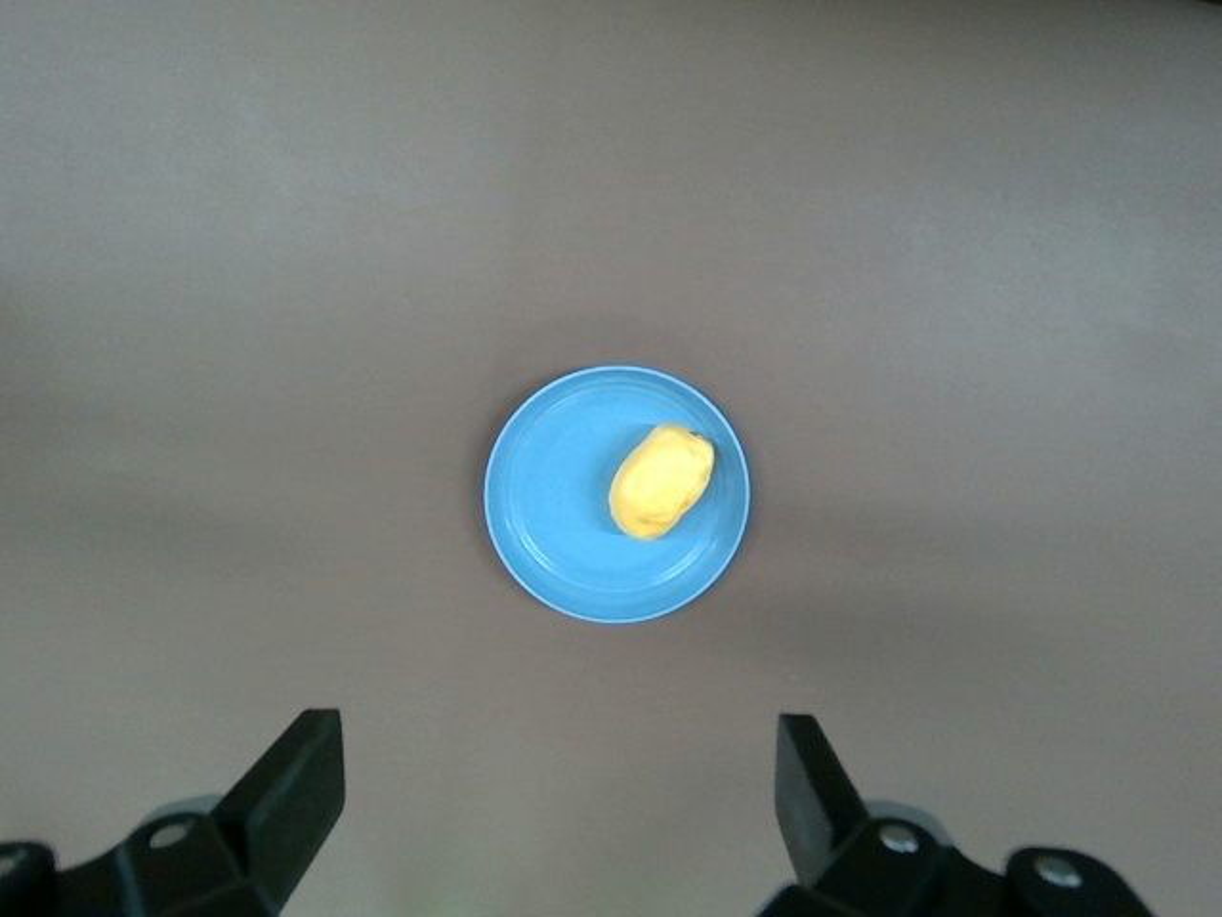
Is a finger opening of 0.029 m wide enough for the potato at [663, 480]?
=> Nope.
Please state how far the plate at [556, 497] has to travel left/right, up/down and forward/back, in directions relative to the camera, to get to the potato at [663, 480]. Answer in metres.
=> Right: 0.080 m, up: 0.014 m and back: 0.041 m.
